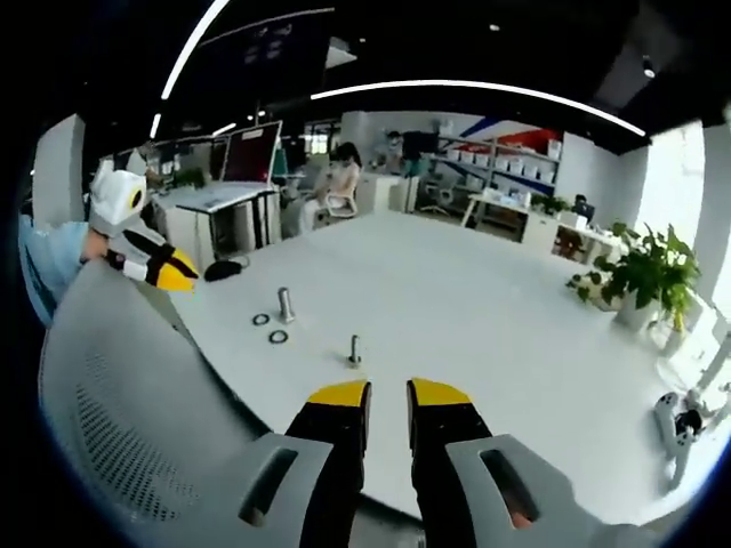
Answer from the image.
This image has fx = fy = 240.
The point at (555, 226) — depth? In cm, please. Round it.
Roughly 228 centimeters from the viewpoint.
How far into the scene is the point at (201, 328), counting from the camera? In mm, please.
It's 364 millimeters away.
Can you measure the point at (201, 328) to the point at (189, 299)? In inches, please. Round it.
roughly 5 inches
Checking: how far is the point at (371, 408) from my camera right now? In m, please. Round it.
The point at (371, 408) sits about 0.28 meters away.
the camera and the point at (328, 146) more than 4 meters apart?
yes
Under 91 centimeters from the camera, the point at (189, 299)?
yes
